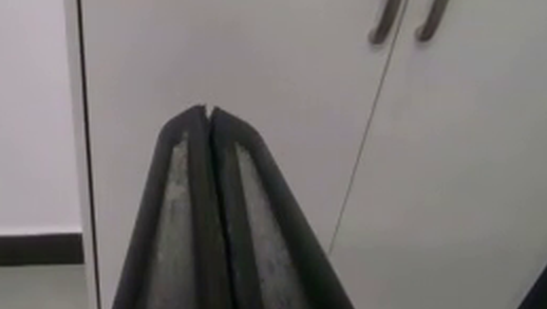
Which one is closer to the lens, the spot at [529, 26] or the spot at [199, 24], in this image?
The spot at [199, 24].
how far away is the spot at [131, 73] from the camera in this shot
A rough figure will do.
518 millimeters.
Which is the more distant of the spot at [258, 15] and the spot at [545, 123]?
The spot at [545, 123].
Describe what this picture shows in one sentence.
A dark gripper with its two fingers closed together points toward a pale cabinet with two doors and metal handles.
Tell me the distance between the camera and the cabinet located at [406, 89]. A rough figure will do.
605 millimeters.
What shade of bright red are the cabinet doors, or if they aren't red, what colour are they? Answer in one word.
White
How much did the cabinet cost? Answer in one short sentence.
The photo can't tell us what the cabinet cost.
